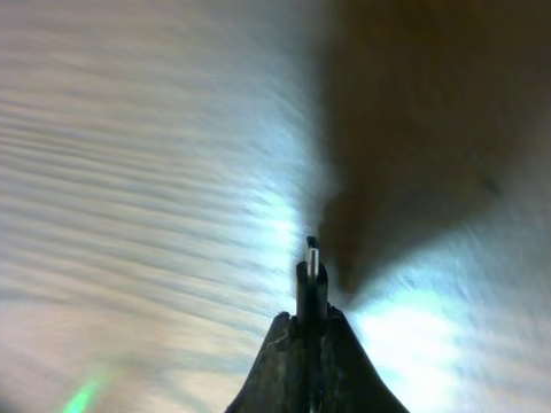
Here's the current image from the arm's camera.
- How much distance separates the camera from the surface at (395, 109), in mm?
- 68 millimetres
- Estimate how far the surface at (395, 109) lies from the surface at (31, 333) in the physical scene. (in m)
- 0.184 metres
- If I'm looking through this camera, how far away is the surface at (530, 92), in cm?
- 5.9 centimetres
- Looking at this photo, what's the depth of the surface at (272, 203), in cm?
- 9.0 centimetres
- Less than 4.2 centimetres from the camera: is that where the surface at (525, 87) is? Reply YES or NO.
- NO
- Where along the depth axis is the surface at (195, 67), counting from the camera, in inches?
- 3.0 inches
